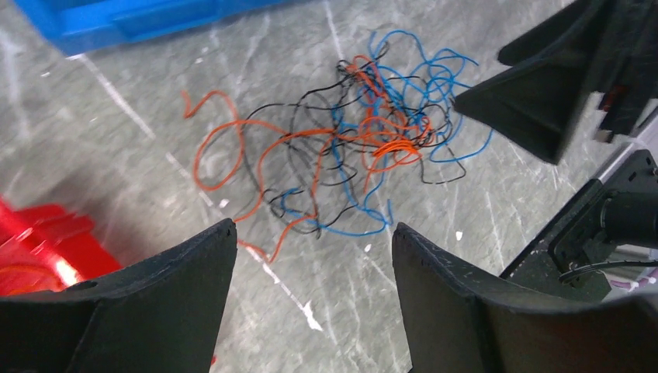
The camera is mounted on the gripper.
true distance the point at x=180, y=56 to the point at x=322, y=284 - 236 millimetres
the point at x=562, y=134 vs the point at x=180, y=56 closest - the point at x=562, y=134
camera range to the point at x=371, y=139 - 328 millimetres
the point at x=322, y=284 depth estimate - 318 millimetres
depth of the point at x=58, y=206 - 249 millimetres
